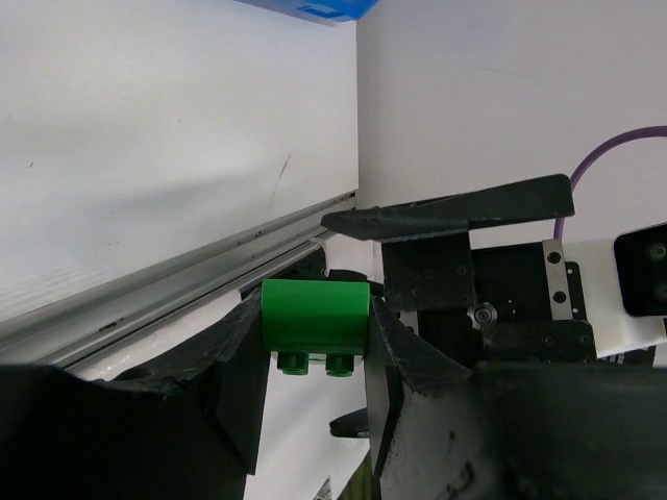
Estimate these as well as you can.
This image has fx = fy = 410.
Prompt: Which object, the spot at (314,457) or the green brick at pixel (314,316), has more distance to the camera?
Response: the spot at (314,457)

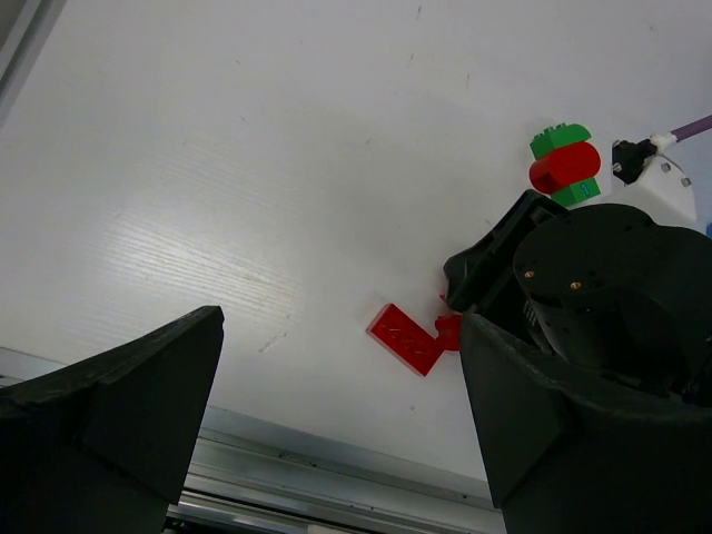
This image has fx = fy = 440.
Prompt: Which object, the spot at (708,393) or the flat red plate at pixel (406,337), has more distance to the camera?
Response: the flat red plate at pixel (406,337)

